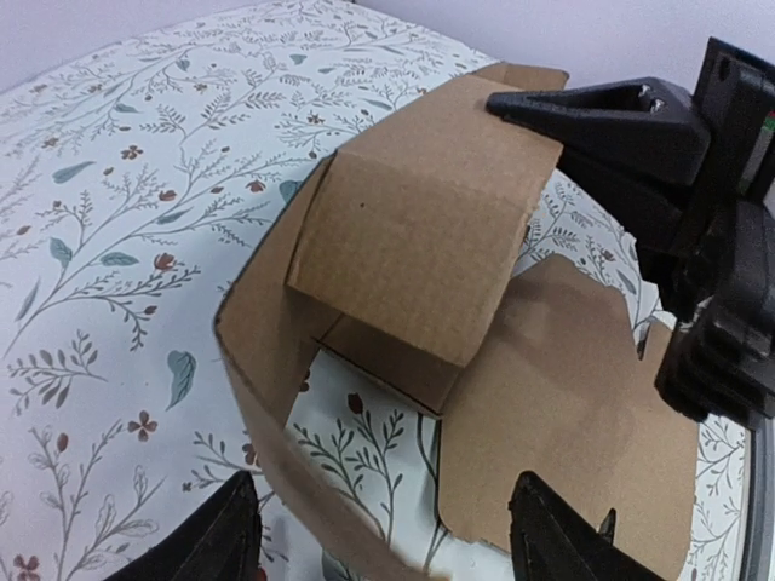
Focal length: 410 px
[request] How far does the TCP still need to travel forward to reach the level of the box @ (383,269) (centimeters)? Round it. Tell me briefly.
[reply] 3 centimetres forward.
[request] Gripper-to-box alignment offset, please. Answer in centimeters. Round it. Tell me briefly.
[reply] Slide 0 centimetres to the left and 5 centimetres up.
